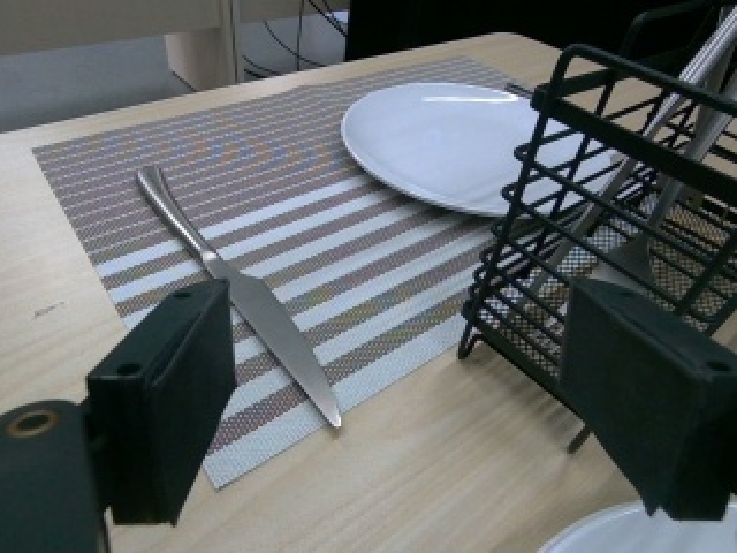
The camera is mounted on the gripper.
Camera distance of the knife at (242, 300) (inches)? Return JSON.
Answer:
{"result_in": 9.9}
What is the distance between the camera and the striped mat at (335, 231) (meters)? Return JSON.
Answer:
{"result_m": 0.310}
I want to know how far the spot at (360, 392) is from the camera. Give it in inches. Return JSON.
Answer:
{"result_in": 8.9}
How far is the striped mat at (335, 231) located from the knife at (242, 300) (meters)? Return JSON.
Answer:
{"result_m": 0.082}
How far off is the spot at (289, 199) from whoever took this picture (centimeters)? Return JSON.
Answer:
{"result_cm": 33.0}
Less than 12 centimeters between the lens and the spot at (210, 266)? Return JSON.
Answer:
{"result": false}
